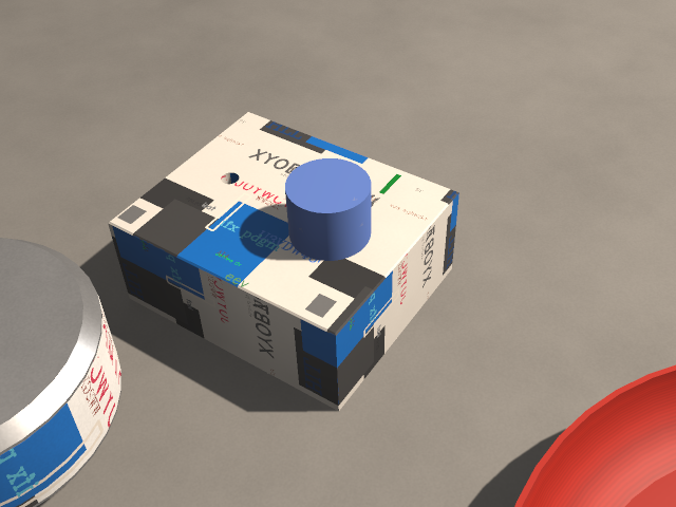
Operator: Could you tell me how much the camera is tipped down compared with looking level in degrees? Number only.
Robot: 44
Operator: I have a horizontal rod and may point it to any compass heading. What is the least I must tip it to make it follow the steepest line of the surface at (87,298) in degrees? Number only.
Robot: 44
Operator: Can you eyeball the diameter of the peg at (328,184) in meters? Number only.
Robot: 0.024
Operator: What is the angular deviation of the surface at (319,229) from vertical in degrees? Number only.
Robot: 0
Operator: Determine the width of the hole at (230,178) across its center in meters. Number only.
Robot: 0.006
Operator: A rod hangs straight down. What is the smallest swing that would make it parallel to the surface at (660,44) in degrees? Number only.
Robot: 90
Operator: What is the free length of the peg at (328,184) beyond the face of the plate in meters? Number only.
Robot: 0.018
